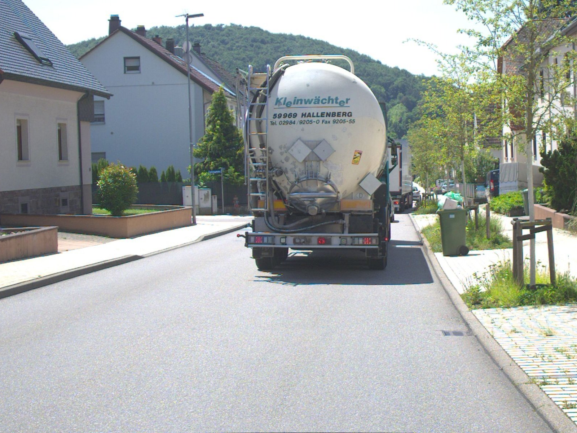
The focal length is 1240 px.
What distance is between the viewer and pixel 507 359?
36.0ft

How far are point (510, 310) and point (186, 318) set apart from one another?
13.3 ft

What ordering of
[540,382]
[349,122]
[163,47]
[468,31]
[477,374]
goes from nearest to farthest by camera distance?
[540,382], [477,374], [468,31], [349,122], [163,47]

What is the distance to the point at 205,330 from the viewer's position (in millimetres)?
13833

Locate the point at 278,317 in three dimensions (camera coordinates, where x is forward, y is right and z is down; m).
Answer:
(15.21, -0.13, 1.24)

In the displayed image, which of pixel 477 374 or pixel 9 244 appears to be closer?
pixel 477 374

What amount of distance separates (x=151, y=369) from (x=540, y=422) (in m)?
3.90

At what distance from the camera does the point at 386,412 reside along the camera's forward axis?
28.1ft

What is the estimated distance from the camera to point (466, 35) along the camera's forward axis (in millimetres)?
15939

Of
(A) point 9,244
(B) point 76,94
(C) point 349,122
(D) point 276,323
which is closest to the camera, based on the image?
(D) point 276,323

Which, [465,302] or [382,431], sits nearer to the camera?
[382,431]

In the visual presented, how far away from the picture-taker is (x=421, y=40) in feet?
101

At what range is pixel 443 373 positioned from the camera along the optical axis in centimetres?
1063

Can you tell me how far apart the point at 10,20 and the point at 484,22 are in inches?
1143

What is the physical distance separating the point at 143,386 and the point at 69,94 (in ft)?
111

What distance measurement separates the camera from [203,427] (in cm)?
812

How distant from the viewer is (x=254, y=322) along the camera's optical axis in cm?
1471

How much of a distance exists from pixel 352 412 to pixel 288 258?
52.5ft

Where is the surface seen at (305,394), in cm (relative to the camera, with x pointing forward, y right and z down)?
(943, 13, 135)

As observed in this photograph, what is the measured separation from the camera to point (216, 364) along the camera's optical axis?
11.0 meters

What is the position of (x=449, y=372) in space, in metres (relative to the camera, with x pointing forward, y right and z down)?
(10.53, 1.37, 1.32)

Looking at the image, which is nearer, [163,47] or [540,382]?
[540,382]

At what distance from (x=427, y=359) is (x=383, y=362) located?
0.47m
